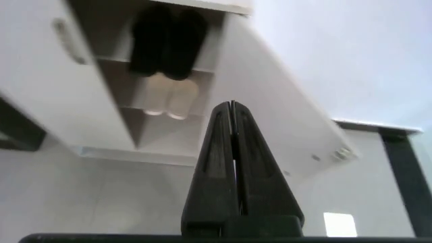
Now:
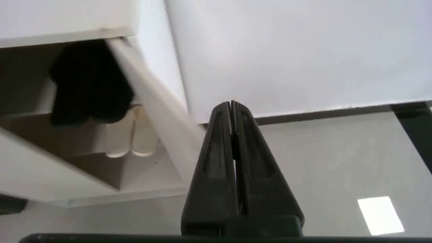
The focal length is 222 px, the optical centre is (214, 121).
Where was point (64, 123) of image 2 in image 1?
[140, 71]
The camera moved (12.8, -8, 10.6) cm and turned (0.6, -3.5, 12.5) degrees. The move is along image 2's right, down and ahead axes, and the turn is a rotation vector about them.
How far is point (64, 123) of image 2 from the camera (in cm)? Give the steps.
In image 1: (140, 71)
Lens distortion: small
With the camera's turn undone = (140, 71) rotated by (-0.6, 3.5, -12.5) degrees = (146, 90)
Parallax in x = 146 − 64 = 82 px
Pixels from centre = 146 − 214 = -68 px
Depth = (focal length × move right − pixels from centre × move ahead) / parallax = (222 × 12.8 − (-68) × 10.6) / 82 = (2841.6 − (-720.8)) / 82 = 3562.4 / 82 = 43.4 cm
